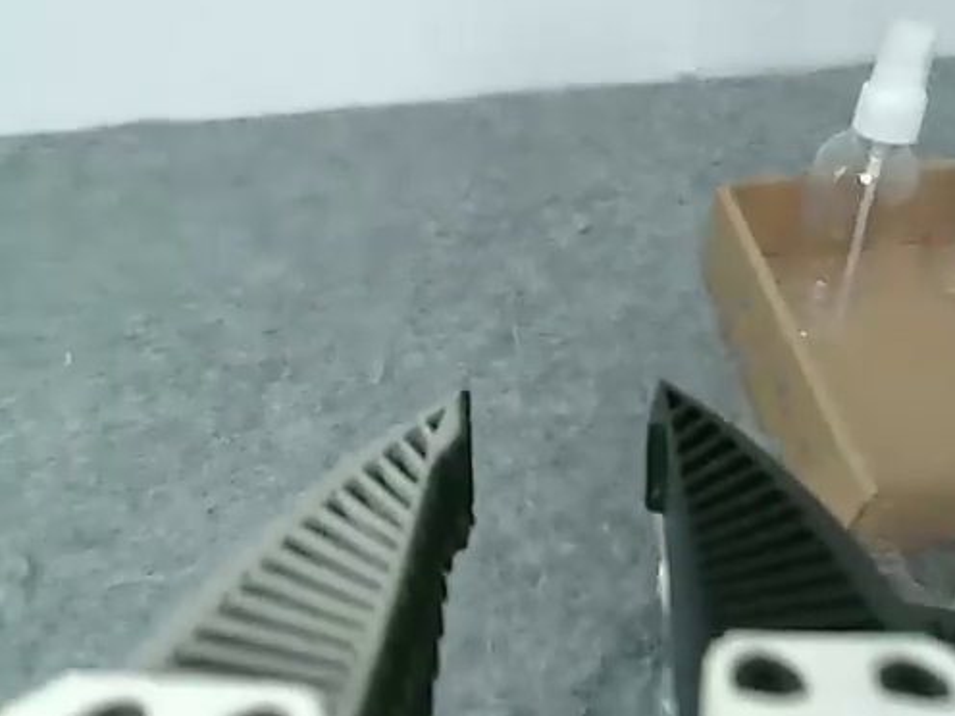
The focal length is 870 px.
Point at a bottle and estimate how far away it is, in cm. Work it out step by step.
Position in the image: (863, 172)
Edges: (816, 153), (906, 202)
Apparent size = √((906 - 816)² + (202 - 153)²) = 102 px
Physical size ≈ 3.9 cm
Depth = focal length × physical size / apparent size = 870 × 3.9 / 102 = 33.3 cm
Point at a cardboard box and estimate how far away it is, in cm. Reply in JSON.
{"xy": [952, 416], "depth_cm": 36.8}
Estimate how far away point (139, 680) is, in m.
0.073
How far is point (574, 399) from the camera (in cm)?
36.4
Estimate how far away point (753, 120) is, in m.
0.503
